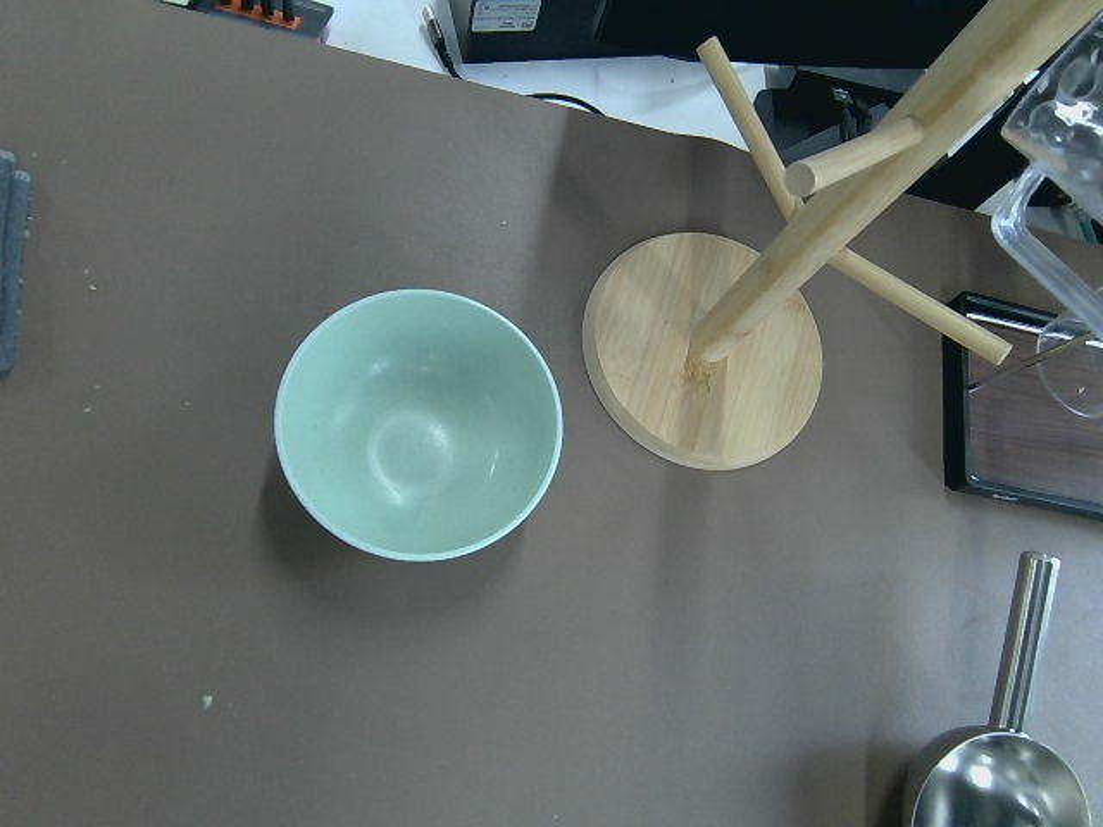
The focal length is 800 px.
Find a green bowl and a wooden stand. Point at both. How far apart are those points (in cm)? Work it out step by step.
Green bowl: pixel (419, 414), depth ≈ 42.0 cm
Wooden stand: pixel (702, 352), depth ≈ 45.8 cm
Offset in the image plane ≈ 16.0 cm
Depth offset = 45.8 − 42.0 = 3.8 cm
Distance = √(offset in the image plane² + depth offset²) = √(16.0² + 3.8²) = 16.4 cm
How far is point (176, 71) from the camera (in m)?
0.468
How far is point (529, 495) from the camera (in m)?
0.376
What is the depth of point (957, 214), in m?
0.556
